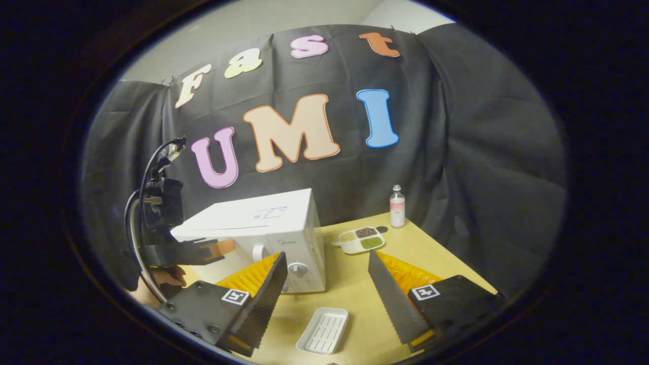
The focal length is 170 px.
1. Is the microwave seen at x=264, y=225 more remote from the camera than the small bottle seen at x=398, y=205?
Nope
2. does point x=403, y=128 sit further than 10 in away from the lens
Yep
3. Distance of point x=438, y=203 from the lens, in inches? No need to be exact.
Roughly 29 in.
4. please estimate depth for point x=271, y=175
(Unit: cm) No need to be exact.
It's about 66 cm away.
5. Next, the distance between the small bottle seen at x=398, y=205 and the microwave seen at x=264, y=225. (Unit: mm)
I'd say 471 mm.
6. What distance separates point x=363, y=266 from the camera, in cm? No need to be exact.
The camera is 43 cm from point x=363, y=266.
